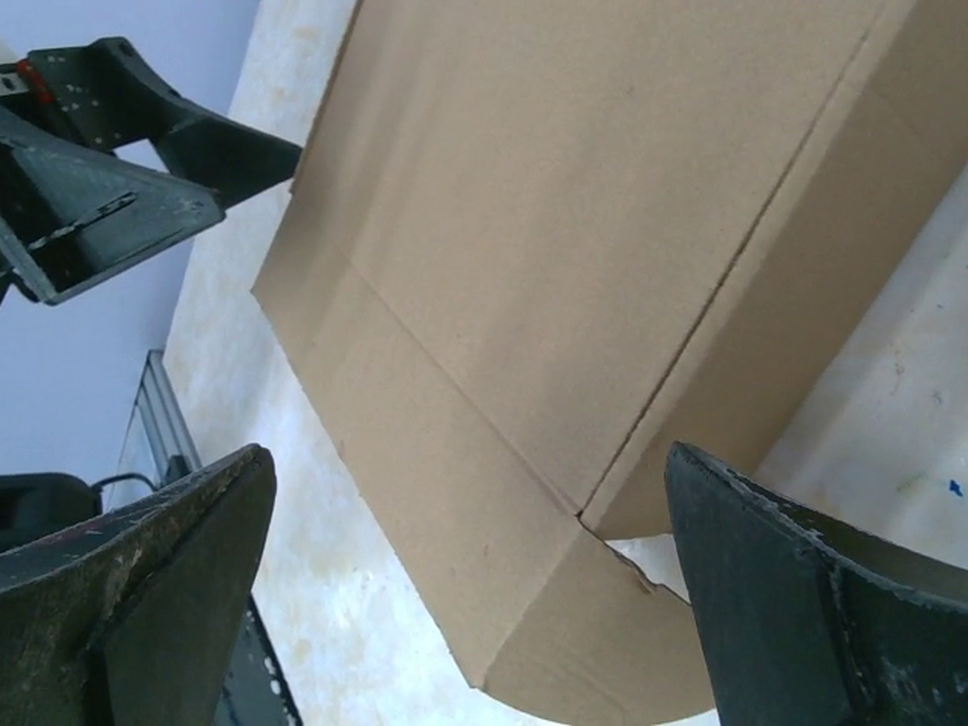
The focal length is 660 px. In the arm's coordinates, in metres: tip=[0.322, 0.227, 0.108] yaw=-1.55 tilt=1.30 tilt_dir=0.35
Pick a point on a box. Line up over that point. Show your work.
Box: pixel (622, 185)
Going straight down, the gripper lands at: (561, 469)
Offset right in the picture ≈ 0.026 m
Offset up in the picture ≈ 0.069 m
Picture right, in the arm's axes = (cos(yaw), sin(yaw)) = (cos(-1.55), sin(-1.55)) = (0.021, -1.000)
Picture up, in the arm's axes = (-sin(yaw), cos(yaw)) = (1.000, 0.021)
Move = offset right × picture right + offset up × picture up = 0.026 × (0.021, -1.000) + 0.069 × (1.000, 0.021) = (0.070, -0.025) m
New position = tip + move = (0.322, 0.227) + (0.070, -0.025) = (0.392, 0.202) m
Length of the move = √(0.070² + (-0.025)²) = 0.074 m
Lined up before moving (within 0.02 m)? 0.074 ≥ 0.02, so no
